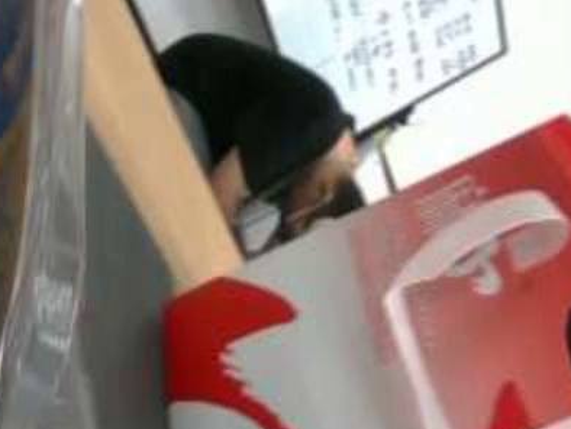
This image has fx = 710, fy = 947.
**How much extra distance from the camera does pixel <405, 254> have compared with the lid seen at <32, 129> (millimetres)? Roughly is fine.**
296

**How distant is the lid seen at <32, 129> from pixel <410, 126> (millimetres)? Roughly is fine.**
3121

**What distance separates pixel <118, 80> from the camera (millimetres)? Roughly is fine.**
569

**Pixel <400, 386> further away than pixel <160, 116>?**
no

